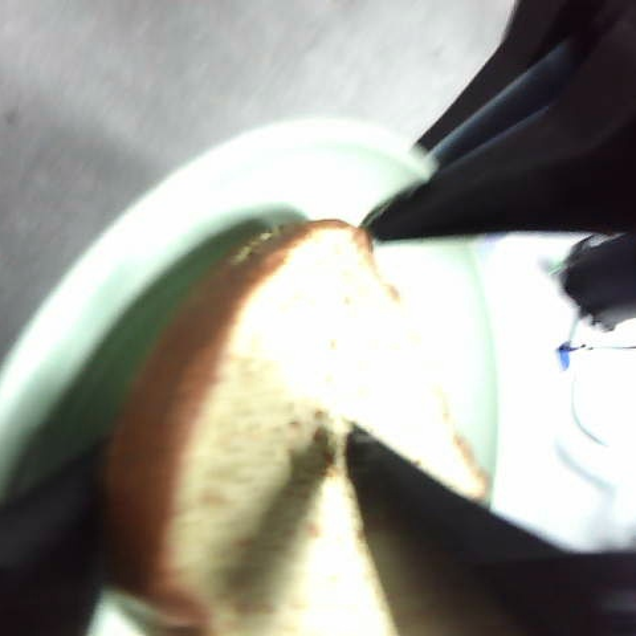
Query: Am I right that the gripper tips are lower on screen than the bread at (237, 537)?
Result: No.
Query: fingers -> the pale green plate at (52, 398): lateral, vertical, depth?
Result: Go 3.3 cm left, 2.1 cm up and 2.0 cm back.
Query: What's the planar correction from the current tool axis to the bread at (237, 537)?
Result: Move the gripper 0.0 cm left and 0.2 cm down.
